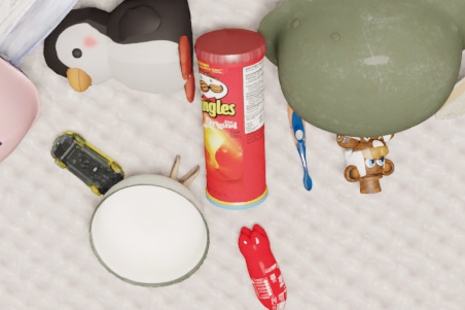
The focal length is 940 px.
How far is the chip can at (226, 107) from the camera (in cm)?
117.6
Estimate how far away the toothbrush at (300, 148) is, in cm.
124.1
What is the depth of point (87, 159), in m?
1.216
